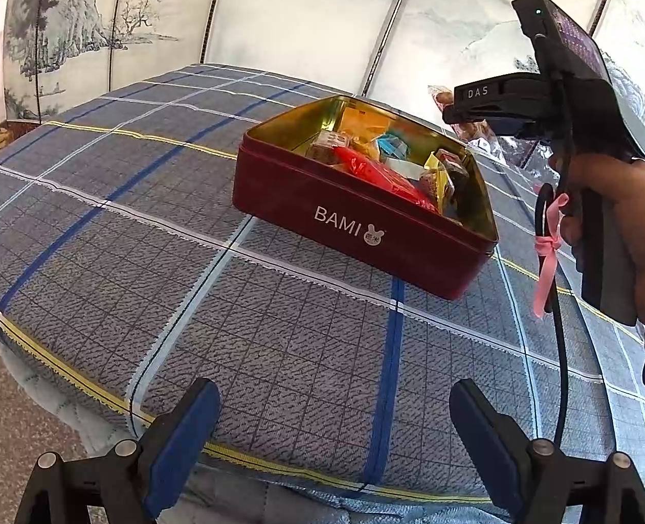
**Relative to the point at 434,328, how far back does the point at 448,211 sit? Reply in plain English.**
7.8 cm, approximately.

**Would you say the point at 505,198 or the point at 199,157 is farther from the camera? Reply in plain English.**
I think the point at 505,198.

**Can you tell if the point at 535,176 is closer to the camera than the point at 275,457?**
No

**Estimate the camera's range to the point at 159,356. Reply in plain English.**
Estimated at 12.0 cm.

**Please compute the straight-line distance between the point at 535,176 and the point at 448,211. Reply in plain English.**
Around 77.9 cm.

